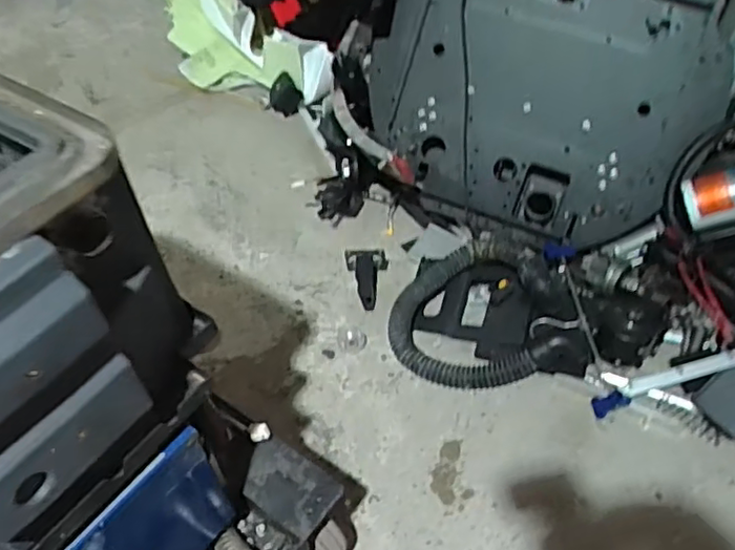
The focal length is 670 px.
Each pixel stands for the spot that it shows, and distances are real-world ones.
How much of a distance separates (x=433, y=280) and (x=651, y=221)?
0.335m

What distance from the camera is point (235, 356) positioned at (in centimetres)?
107.1

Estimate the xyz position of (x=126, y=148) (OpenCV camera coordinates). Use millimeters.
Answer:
(-497, -261, 1392)

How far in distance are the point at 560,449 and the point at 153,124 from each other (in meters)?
1.054

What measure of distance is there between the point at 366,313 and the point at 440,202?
0.747 ft

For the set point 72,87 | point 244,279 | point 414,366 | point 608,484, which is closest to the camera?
point 608,484

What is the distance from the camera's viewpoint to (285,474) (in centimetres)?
76.4

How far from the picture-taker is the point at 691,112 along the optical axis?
0.948 meters

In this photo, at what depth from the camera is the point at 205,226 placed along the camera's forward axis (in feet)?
4.122

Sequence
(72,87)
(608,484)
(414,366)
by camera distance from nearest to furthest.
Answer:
1. (608,484)
2. (414,366)
3. (72,87)

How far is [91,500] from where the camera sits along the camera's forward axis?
1.764ft

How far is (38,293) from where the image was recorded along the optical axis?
1.389 ft

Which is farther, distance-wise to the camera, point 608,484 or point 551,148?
point 551,148

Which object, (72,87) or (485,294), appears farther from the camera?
(72,87)

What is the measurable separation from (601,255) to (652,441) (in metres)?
0.283

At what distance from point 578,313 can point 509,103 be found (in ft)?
1.128

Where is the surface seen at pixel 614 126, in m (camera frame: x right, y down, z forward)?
(0.365, -0.219, 0.996)

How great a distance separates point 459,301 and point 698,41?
0.503 metres

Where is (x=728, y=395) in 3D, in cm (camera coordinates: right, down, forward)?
(47.0, 15.7, 87.8)

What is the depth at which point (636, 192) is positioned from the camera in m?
1.009

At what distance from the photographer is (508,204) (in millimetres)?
1096

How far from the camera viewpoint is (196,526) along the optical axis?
737mm

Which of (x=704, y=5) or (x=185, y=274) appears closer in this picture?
(x=704, y=5)
